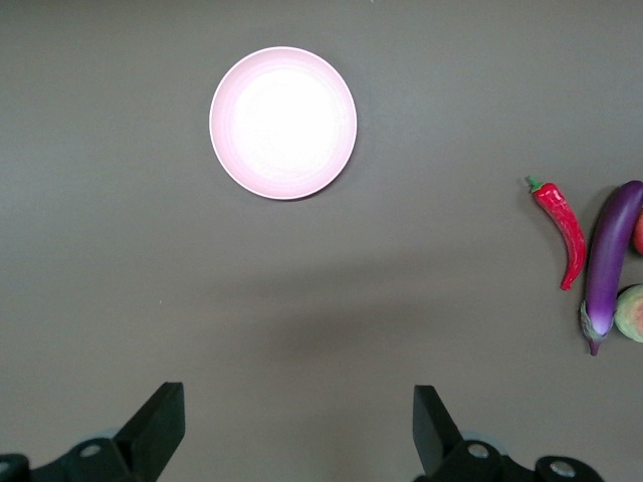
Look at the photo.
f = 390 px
### When the purple eggplant is dragged toward the photo's centre, which side of it trails, right or left?
right

### To set a cup down as far from the purple eggplant as possible, which side of the image should it go on, right or left?
left

